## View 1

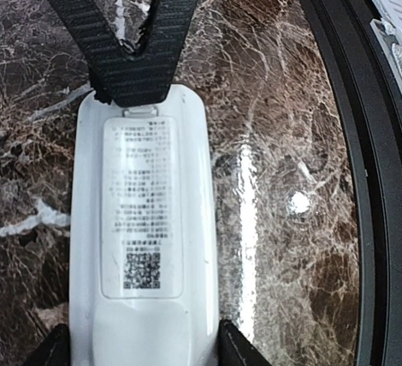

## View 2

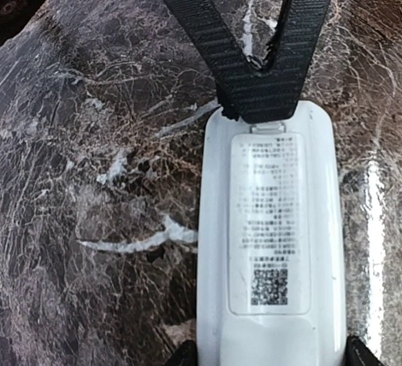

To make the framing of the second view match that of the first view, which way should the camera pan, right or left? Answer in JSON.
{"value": "right"}
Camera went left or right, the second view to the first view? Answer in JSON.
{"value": "right"}
